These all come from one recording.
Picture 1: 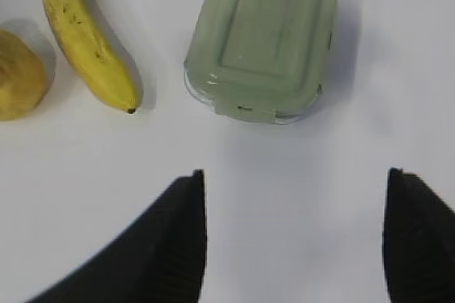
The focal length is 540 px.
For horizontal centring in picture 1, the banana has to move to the right.
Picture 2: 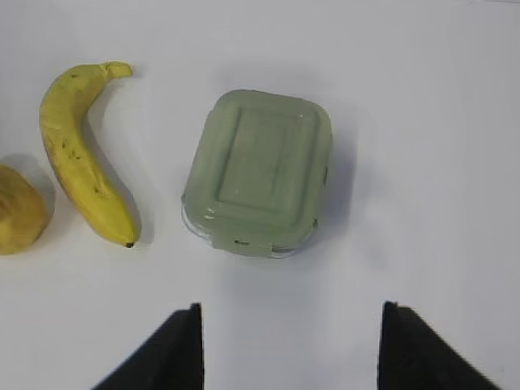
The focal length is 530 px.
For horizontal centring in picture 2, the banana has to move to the right.
